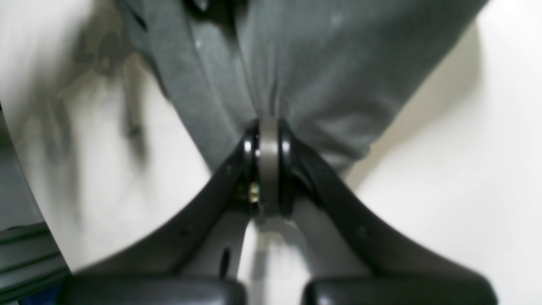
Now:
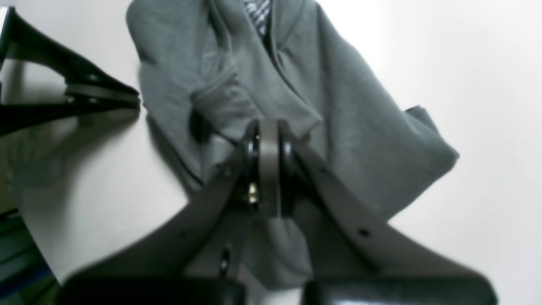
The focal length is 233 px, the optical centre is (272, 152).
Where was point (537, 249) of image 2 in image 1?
out of view
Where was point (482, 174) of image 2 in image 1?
out of view
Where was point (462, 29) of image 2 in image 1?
out of view
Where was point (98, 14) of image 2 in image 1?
out of view
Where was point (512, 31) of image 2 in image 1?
out of view
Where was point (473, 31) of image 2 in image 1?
out of view
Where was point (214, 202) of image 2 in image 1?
on the gripper
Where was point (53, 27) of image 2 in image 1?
out of view
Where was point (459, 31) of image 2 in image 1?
out of view
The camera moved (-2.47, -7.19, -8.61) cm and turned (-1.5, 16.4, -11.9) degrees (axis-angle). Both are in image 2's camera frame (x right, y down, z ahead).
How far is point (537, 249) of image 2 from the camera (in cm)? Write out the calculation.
Same point in image 1: out of view, so can't triangulate
Depth ≈ 20.6 cm
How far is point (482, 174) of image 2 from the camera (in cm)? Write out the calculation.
Same point in image 1: out of view, so can't triangulate
Depth ≈ 20.0 cm
